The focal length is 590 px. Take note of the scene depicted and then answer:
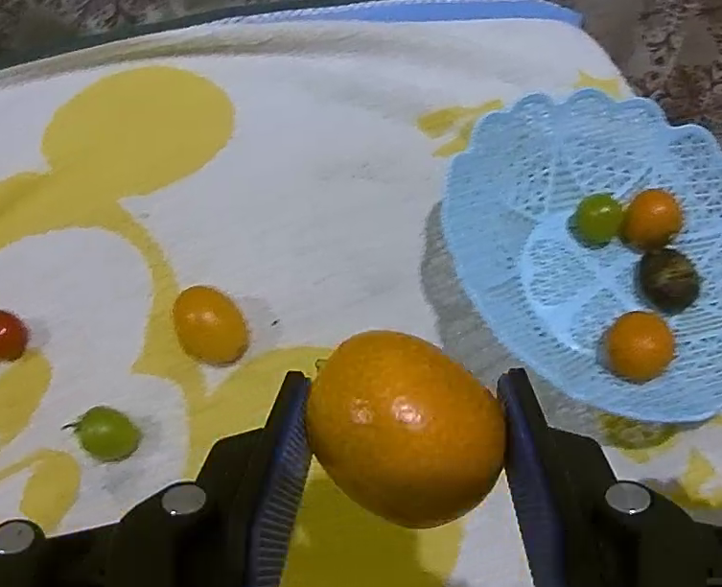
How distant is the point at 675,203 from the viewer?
31.9 cm

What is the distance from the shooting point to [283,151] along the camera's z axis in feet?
1.265

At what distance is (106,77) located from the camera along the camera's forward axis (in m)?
0.429

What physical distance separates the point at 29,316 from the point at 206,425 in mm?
136

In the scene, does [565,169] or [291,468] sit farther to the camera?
[565,169]

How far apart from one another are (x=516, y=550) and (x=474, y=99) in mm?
294

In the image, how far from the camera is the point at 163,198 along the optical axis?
366mm

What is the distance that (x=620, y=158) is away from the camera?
35.3cm

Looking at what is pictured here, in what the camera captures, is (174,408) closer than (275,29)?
Yes

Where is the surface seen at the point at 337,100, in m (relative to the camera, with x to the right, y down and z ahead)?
(-0.018, -0.138, 0.407)

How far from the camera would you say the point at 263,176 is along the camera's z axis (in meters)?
0.375

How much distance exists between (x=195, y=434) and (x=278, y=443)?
219mm

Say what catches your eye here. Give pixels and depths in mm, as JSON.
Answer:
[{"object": "towel", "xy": [316, 140], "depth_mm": 389}, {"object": "cherry tomato", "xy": [4, 334], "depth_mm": 296}, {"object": "large orange", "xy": [405, 438], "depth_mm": 99}, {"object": "small orange", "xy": [211, 325], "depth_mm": 295}, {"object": "green tomato", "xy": [105, 434], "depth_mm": 272}]

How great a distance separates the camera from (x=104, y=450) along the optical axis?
27.3cm

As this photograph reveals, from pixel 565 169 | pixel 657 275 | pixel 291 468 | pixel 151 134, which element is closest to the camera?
pixel 291 468

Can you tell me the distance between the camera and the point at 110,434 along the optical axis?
0.272 metres

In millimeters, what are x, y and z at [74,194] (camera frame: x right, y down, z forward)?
(-196, -63, 365)

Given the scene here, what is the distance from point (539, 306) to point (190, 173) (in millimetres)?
238
